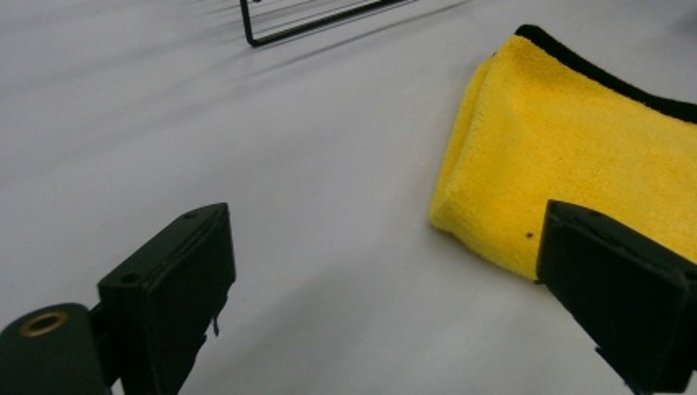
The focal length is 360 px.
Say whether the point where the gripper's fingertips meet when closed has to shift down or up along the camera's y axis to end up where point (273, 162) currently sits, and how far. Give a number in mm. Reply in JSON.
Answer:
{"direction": "up", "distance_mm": 25}

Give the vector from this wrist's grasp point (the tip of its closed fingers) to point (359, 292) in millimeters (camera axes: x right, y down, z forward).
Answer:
(-6, 30, 29)

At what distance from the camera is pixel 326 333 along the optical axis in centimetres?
13.3

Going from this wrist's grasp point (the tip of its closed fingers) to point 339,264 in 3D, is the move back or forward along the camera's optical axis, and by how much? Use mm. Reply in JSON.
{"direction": "forward", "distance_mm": 36}

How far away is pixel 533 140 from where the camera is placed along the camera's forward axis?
18.4cm

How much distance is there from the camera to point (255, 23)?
0.803 ft

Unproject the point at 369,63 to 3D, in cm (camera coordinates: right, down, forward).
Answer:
(1.3, -8.7, 23.2)

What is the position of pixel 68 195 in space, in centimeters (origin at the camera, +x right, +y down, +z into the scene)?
(-12.3, -0.1, 15.5)

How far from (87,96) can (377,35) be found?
0.598 ft

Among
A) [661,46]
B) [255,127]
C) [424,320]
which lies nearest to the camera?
[424,320]

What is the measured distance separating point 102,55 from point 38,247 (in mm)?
129

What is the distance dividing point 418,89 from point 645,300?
0.179 m

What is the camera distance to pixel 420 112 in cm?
20.9

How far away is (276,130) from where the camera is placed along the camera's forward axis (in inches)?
7.45

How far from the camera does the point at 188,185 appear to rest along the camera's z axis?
164 mm

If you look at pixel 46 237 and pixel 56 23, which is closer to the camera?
pixel 46 237

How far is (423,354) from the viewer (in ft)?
0.432

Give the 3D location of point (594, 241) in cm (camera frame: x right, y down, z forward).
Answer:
(5.2, 0.9, 7.5)

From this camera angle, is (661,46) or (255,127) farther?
(661,46)

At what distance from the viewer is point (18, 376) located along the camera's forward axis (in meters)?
0.047

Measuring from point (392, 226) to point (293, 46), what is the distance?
14.4 cm

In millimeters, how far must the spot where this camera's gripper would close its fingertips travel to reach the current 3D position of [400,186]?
65

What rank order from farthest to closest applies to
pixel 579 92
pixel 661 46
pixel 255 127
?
pixel 661 46
pixel 579 92
pixel 255 127

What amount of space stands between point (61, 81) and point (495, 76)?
239 mm

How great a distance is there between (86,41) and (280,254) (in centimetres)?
18.9

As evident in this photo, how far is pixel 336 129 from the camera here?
194 mm

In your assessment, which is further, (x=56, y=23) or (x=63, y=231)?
(x=56, y=23)
